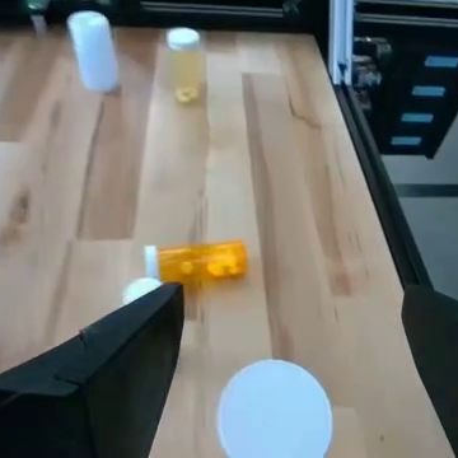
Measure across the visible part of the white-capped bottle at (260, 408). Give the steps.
Actual size ≈ 4.4 cm
Edges: (218, 408), (331, 408)
Size in pixels = 331 - 218 = 113 px
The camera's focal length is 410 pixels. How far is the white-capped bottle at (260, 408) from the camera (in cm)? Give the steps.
Distance = focal length × actual size / size in pixels = 410 × 4.4 / 113 = 16.0 cm
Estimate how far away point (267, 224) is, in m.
0.30
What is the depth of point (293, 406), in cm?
16.0
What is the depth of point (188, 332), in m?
0.25
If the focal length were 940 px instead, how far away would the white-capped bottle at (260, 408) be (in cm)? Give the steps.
Distance = focal length × actual size / size in pixels = 940 × 4.4 / 113 = 36.6 cm
